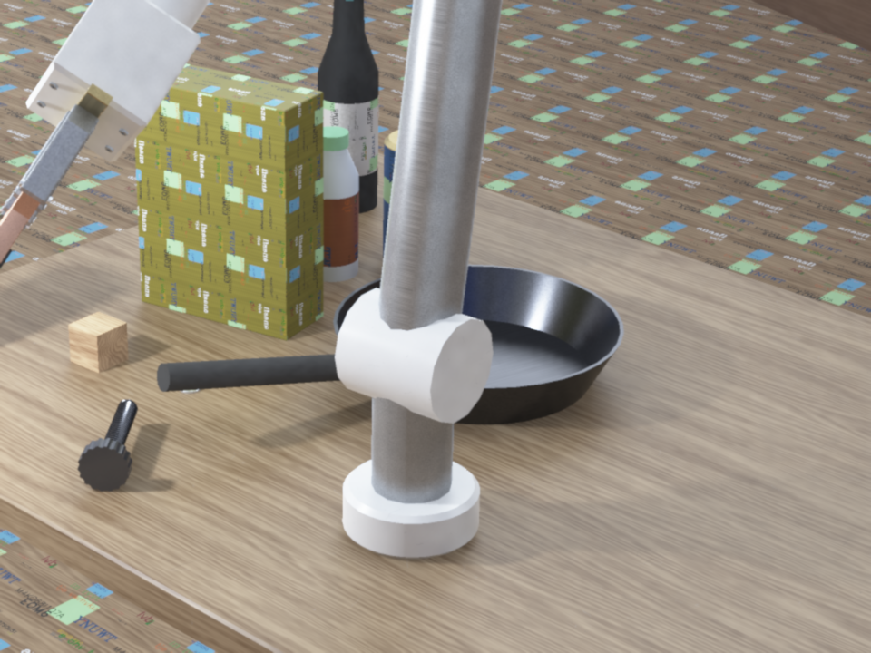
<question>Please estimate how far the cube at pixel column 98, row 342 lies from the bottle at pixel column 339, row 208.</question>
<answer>0.28 m</answer>
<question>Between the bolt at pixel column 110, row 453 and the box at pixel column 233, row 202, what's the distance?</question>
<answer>0.31 m</answer>
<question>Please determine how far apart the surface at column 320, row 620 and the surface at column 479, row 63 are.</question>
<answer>0.38 m</answer>
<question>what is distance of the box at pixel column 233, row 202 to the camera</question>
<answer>1.66 m</answer>
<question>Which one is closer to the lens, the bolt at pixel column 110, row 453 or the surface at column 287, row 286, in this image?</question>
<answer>the bolt at pixel column 110, row 453</answer>
